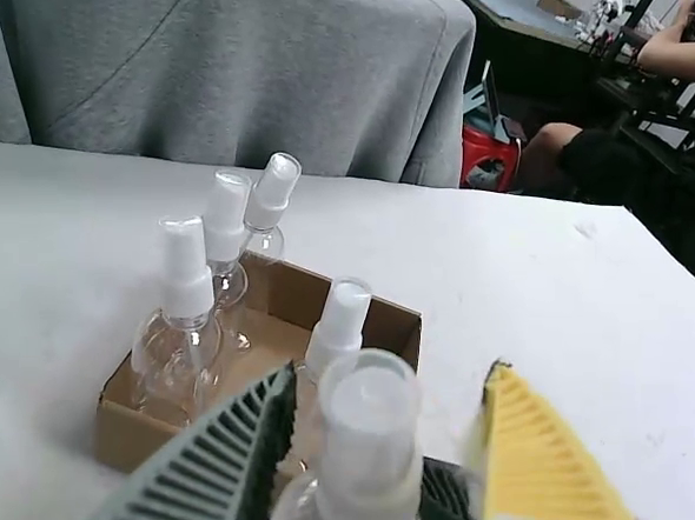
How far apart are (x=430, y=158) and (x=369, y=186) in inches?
3.40

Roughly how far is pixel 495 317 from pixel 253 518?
15.35 inches

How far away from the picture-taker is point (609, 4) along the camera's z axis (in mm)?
1863

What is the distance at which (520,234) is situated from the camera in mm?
554

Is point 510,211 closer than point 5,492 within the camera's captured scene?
No

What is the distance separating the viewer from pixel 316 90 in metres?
0.52

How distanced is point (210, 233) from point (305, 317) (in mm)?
132

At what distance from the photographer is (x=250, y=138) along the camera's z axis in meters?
0.52

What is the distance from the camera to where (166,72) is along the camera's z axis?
1.528ft

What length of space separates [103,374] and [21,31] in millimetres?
298

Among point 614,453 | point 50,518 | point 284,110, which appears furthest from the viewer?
point 284,110

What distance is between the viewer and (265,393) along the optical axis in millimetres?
109

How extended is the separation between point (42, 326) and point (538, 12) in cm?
214.9

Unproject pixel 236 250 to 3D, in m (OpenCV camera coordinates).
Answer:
(-0.060, -0.005, 0.284)

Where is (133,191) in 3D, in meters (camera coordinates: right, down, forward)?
(-0.185, -0.060, 0.460)

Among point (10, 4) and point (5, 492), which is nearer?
point (5, 492)

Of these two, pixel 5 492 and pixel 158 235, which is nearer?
pixel 5 492

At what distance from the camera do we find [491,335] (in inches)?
17.05

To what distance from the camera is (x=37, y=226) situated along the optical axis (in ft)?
1.31

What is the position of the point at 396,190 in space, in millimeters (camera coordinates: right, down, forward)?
(52, -74, 562)

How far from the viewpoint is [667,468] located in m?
0.38

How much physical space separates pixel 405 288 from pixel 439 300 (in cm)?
3.0

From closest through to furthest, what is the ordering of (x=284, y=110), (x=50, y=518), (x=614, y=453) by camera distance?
1. (x=50, y=518)
2. (x=614, y=453)
3. (x=284, y=110)
